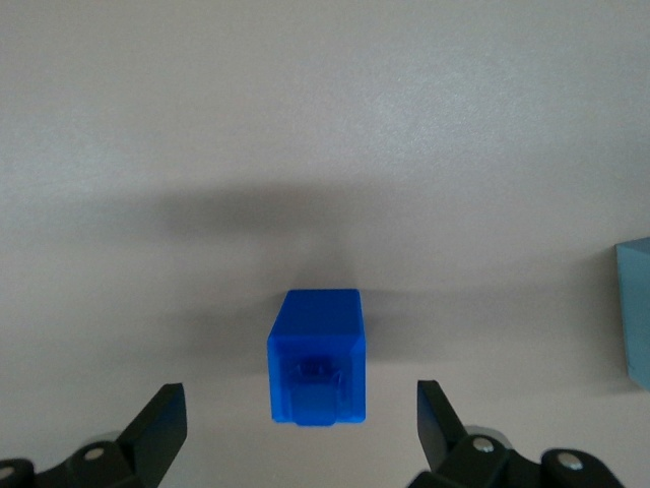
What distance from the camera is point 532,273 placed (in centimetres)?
24.0

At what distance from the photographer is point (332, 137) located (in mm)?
227

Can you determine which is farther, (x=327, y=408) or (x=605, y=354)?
(x=605, y=354)

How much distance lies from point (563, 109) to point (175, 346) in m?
0.277

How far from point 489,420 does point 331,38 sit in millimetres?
260

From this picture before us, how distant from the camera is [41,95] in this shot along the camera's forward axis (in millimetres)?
227

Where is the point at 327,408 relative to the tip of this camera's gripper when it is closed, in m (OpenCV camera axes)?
(0.009, 0.019, 0.018)

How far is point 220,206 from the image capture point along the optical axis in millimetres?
237

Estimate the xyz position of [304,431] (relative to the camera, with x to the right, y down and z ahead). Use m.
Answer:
(-0.017, 0.128, 0.268)

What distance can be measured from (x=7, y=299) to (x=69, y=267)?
4.9cm

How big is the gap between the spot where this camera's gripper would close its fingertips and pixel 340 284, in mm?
96

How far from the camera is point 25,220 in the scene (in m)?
0.243

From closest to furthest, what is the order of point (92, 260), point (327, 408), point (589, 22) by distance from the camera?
1. point (327, 408)
2. point (589, 22)
3. point (92, 260)

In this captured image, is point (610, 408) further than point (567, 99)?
Yes

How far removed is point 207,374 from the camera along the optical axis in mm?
260

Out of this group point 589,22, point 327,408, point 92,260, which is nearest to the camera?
point 327,408

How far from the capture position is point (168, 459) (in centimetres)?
12.3

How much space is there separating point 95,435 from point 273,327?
7.19 inches

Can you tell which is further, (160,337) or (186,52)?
(160,337)

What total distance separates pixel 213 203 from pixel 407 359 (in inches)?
6.20

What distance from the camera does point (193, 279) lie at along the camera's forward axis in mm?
247

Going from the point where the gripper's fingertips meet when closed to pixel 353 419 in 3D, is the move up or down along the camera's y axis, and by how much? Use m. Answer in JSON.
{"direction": "down", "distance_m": 0.030}

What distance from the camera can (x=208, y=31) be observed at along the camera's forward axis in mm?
217

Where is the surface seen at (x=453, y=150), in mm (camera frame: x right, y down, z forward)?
(72, -54, 226)

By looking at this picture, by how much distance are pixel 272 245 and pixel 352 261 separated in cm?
5.0

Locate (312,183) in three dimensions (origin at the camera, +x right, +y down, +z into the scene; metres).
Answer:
(-0.010, -0.036, 0.233)

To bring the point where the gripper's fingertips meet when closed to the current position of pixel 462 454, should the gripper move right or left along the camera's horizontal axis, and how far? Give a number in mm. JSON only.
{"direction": "right", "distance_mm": 42}
